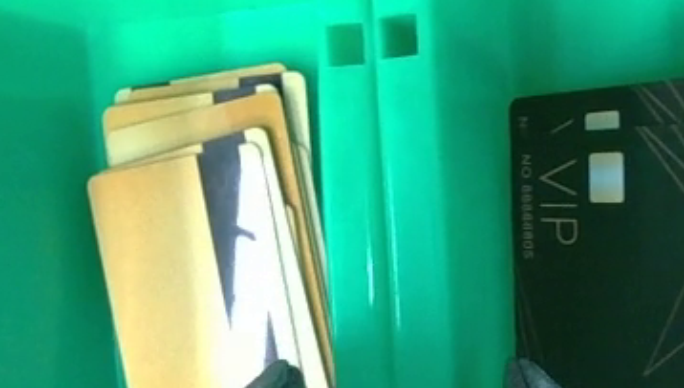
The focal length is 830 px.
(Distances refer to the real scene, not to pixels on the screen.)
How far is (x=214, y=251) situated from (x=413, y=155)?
0.313 feet

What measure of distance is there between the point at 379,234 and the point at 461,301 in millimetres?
19

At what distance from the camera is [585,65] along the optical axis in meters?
0.198

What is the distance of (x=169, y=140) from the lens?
0.225m

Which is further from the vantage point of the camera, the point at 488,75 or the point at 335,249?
the point at 488,75

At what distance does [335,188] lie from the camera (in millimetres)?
141

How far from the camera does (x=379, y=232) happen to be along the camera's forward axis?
0.457 ft

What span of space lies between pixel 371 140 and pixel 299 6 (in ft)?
0.300

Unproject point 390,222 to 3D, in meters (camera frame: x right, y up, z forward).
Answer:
(0.008, -0.005, 0.138)

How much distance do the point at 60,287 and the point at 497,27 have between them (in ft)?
0.429

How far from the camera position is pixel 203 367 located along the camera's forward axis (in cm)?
22.3

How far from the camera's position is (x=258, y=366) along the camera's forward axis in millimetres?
217

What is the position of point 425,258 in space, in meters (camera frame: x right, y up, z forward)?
(0.014, -0.011, 0.137)

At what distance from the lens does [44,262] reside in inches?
8.58

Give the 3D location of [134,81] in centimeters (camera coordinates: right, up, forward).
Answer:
(-5.6, 3.0, 23.7)

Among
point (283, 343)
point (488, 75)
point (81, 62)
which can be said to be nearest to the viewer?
point (488, 75)

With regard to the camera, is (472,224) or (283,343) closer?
(472,224)

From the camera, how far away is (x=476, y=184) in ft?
0.516

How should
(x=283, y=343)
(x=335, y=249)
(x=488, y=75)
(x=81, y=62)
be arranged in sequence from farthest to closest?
1. (x=81, y=62)
2. (x=283, y=343)
3. (x=488, y=75)
4. (x=335, y=249)

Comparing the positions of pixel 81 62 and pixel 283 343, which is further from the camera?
pixel 81 62

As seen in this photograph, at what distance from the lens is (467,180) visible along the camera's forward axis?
151 millimetres

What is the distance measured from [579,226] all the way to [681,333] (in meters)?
0.032

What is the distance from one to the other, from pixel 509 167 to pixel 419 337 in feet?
0.203
